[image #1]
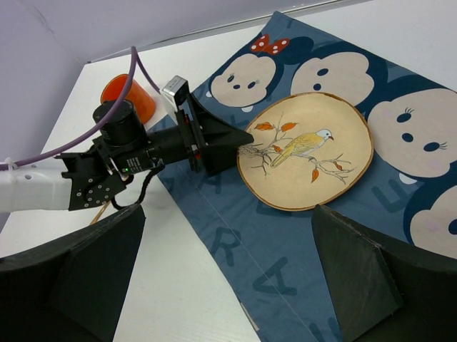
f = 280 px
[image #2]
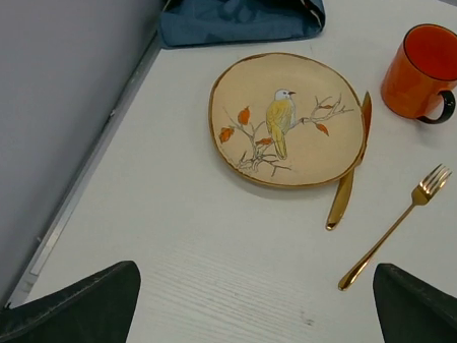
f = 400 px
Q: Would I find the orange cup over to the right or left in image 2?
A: Right
